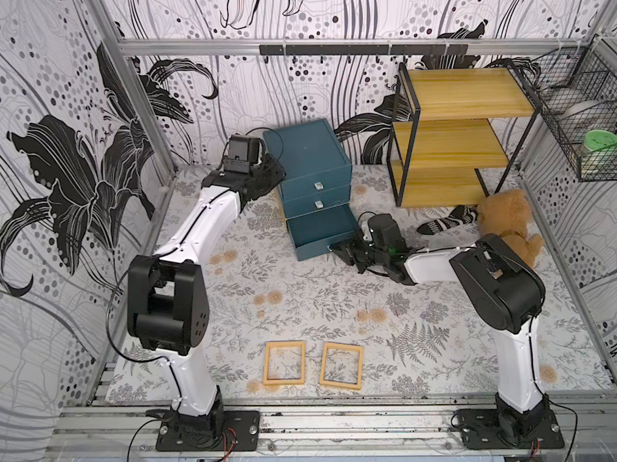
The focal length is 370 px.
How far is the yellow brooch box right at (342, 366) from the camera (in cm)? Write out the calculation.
Endpoints: (321, 366), (363, 366)
Physical span ≈ 9.3 cm
Span in the image = 363 - 321 = 42 px
Depth = focal length * physical span / span in the image = 370 * 9.3 / 42 = 81.9 cm
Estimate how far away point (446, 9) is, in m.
0.890
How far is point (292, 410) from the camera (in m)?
0.784
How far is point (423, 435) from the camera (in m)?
0.753
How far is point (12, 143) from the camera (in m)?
0.646
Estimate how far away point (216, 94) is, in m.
1.066
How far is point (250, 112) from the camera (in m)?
1.111
